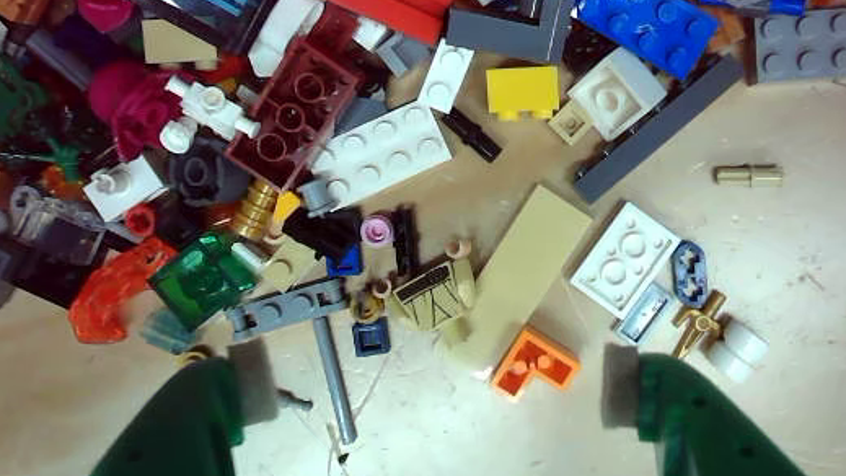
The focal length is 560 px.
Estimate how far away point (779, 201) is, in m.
0.233
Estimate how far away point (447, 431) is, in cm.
24.6
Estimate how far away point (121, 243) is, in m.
0.217
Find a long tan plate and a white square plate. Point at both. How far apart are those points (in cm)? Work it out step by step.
Long tan plate: pixel (524, 269), depth: about 22.9 cm
White square plate: pixel (626, 256), depth: about 22.6 cm
Offset in the image plane: about 4.1 cm
Depth offset = 22.9 - 22.6 = 0.3 cm
Distance = sqrt(offset in the image plane^2 + depth offset^2) = sqrt(4.1^2 + 0.3^2) = 4.1 cm
